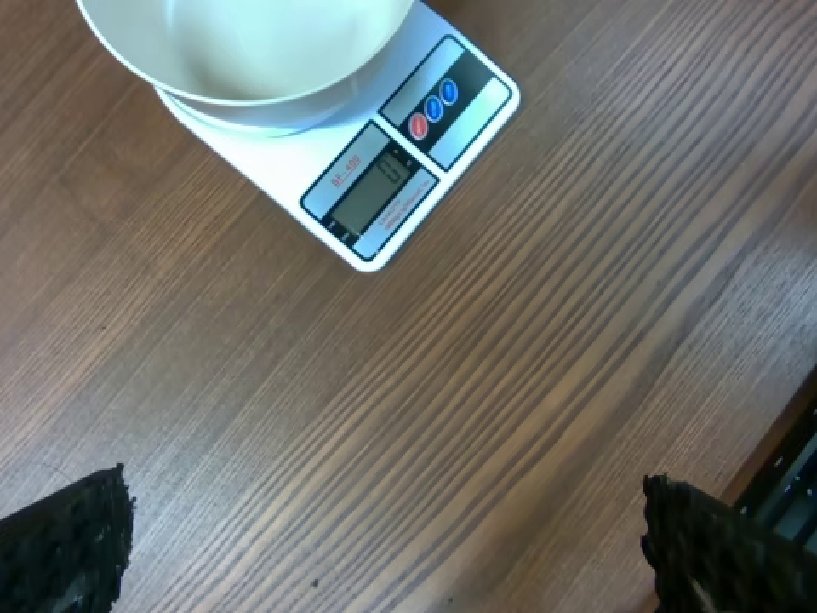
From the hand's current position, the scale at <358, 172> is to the left.
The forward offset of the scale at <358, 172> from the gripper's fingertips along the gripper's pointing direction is 26 centimeters.
